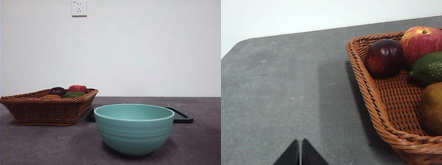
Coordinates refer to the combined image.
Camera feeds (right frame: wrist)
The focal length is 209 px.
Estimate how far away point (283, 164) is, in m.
0.092
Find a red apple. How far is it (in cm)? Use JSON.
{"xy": [422, 41], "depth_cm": 33.4}
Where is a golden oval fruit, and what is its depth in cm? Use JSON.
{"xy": [434, 107], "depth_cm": 24.1}
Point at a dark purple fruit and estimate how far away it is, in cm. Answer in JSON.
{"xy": [384, 57], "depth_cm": 34.0}
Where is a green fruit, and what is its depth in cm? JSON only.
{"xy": [431, 66], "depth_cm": 30.4}
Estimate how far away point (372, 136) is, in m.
0.273
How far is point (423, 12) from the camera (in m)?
0.673
